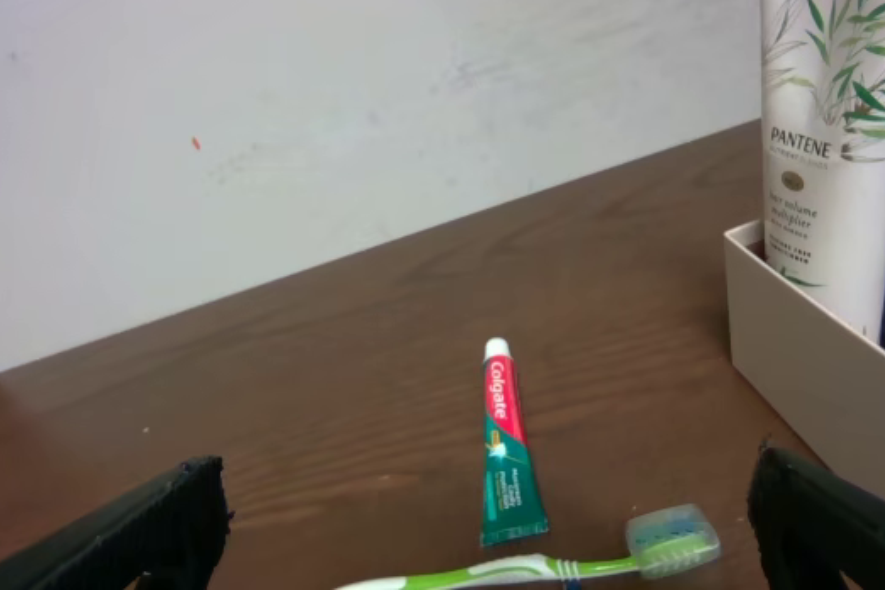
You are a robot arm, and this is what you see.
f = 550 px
From the camera's point of view, which way should the gripper move to reach the tube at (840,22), left or right?

right

A gripper sweeps horizontally across the image from the right edge to the left edge. Which does it pass first, the tube or the toothpaste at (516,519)?

the tube

If someone viewed this photo upside down, would the toothpaste look lower than the tube to them?

no

